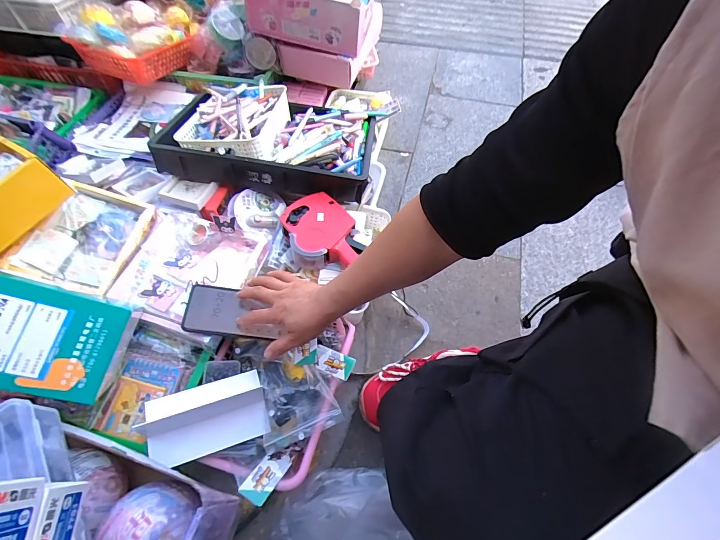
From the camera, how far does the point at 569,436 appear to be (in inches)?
8.43

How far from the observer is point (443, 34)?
4.219ft

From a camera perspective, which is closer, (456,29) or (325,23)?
(325,23)

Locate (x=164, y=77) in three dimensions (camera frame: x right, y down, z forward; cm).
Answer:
(-51.7, -50.9, 93.1)

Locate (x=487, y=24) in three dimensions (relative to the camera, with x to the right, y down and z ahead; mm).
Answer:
(487, -932, 1342)

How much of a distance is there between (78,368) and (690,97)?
595 millimetres

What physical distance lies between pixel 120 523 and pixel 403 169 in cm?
86.8

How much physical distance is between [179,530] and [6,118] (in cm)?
97.4

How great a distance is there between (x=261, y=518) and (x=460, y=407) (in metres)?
0.454

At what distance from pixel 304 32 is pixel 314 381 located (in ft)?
2.657

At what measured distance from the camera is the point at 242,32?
0.897m

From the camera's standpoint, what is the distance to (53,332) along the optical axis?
426 mm

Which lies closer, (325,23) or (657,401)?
(657,401)

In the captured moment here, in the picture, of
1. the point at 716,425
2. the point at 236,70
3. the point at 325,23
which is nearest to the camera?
the point at 716,425

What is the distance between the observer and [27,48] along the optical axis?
972 millimetres

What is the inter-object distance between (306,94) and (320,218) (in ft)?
1.616

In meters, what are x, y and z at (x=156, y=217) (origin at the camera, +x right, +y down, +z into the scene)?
(-0.393, -0.101, 0.680)

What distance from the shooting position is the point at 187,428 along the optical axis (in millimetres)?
509

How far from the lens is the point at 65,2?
2.740 ft

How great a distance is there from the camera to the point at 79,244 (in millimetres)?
640

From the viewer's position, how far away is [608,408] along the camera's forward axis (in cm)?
21.7

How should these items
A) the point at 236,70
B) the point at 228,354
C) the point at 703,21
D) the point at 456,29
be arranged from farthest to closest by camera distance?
1. the point at 456,29
2. the point at 236,70
3. the point at 228,354
4. the point at 703,21

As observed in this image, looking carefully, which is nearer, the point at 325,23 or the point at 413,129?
the point at 325,23
